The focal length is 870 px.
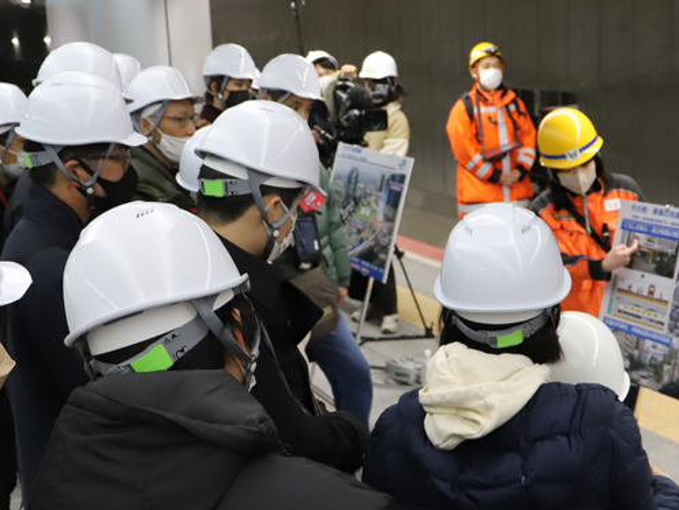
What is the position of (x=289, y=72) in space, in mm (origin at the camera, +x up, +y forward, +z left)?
(1028, 4919, 276)

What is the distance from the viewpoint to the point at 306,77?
16.4ft

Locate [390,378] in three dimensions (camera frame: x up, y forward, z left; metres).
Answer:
(-0.82, 5.73, -0.34)

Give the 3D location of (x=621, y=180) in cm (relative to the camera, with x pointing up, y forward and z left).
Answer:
(37, 414, -138)

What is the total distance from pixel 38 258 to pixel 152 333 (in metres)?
1.17

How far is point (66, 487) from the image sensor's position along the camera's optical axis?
1.17 metres

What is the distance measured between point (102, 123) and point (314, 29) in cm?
1119

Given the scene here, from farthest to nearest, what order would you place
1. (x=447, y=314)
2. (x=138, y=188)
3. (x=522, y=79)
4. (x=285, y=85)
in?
(x=522, y=79)
(x=285, y=85)
(x=138, y=188)
(x=447, y=314)

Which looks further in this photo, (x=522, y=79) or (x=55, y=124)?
(x=522, y=79)

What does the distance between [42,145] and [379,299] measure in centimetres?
408

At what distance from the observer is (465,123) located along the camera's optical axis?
23.3ft

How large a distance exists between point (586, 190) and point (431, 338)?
2.65 metres

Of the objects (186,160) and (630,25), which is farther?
(630,25)

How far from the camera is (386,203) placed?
577 centimetres

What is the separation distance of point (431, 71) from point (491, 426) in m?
9.91

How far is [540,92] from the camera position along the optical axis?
916 cm

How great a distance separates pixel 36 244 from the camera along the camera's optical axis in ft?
9.12

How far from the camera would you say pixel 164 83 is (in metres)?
4.46

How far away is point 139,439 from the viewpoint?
1.16 metres

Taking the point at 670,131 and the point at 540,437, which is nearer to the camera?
the point at 540,437

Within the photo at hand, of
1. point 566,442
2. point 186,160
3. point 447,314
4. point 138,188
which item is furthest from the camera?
point 138,188

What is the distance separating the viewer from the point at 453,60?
10723mm

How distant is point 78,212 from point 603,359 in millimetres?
1827
